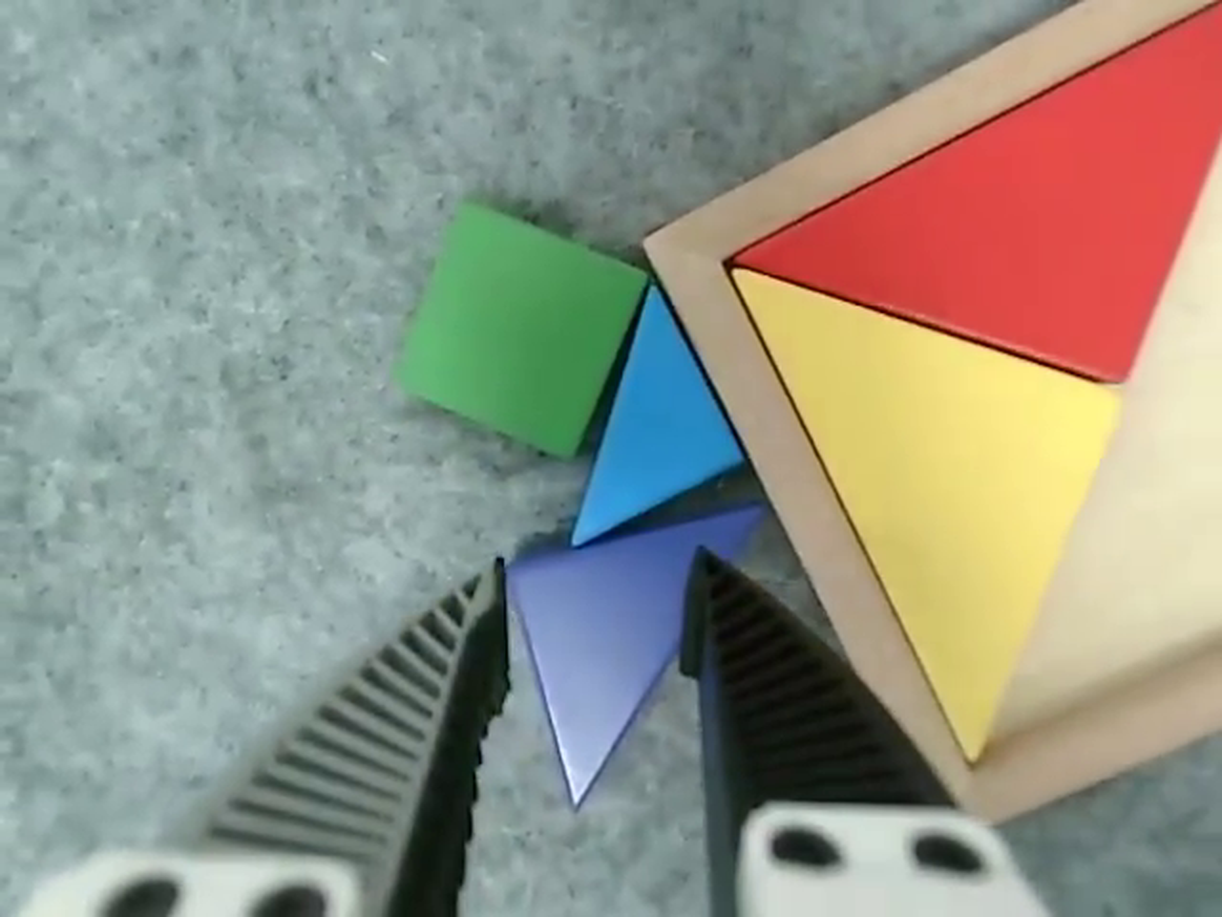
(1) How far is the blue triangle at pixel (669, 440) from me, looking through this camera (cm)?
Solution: about 15.3 centimetres
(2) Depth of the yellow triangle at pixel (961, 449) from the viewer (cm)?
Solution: about 15.1 centimetres
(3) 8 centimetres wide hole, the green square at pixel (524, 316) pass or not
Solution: yes
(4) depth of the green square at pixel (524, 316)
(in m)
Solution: about 0.151 metres
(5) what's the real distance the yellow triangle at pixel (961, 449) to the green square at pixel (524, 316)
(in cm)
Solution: about 8.0 centimetres
